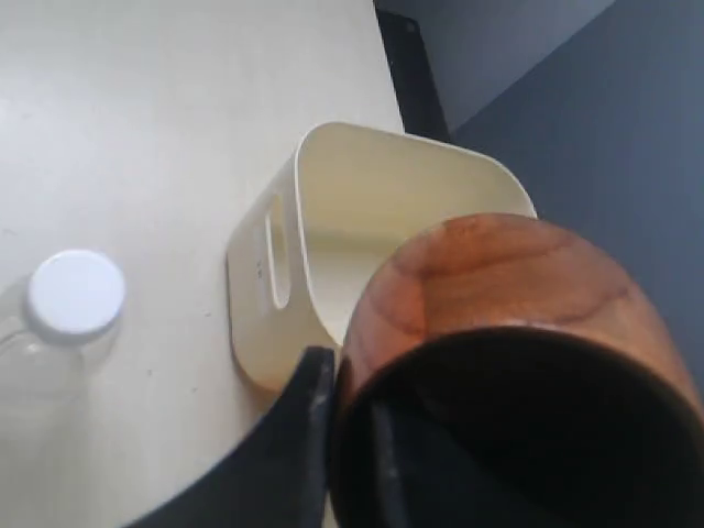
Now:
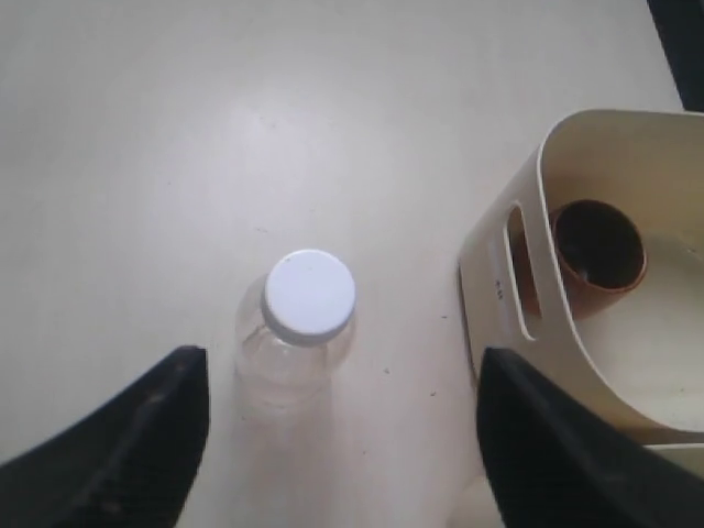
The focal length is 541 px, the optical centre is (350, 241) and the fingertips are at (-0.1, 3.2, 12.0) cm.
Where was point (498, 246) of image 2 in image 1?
[261, 231]
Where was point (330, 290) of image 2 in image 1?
[99, 288]
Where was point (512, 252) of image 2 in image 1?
[271, 234]
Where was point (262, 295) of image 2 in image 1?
[23, 297]
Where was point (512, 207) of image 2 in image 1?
[274, 197]
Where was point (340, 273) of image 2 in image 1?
[110, 272]
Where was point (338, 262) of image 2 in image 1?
[107, 262]
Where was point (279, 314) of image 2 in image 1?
[45, 313]
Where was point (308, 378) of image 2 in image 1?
[64, 386]
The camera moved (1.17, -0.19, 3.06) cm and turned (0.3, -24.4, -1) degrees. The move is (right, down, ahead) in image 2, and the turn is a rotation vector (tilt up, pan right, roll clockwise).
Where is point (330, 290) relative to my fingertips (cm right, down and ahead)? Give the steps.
In image 1: (99, 288)
Lens distortion: too large to triangulate
Depth by eye ≈ 22.8 cm
Right of the camera = (x − centre x) × depth ÷ focal length = (330 − 350) × 22.8 ÷ 541 = -0.8 cm
Down from the camera = (y − centre y) × depth ÷ focal length = (290 − 241) × 22.8 ÷ 541 = 2.1 cm
From the fingertips = (right, down, depth) − fingertips = (-0.8, 2.1, 22.8) − (-0.1, 3.2, 12.0) = (-0.7, -1.1, 10.8) cm
If I closed now, would that point be between the fingertips? no
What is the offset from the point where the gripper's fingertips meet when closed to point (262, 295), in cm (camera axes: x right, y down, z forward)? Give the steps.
In image 1: (23, 297)
Lens distortion: too large to triangulate
Depth by eye ≈ 22.5 cm
Right of the camera = (x − centre x) × depth ÷ focal length = (262 − 350) × 22.5 ÷ 541 = -3.7 cm
Down from the camera = (y − centre y) × depth ÷ focal length = (295 − 241) × 22.5 ÷ 541 = 2.2 cm
From the fingertips = (right, down, depth) − fingertips = (-3.7, 2.2, 22.5) − (-0.1, 3.2, 12.0) = (-3.6, -1.0, 10.5) cm
If I closed now, would that point be between the fingertips? no
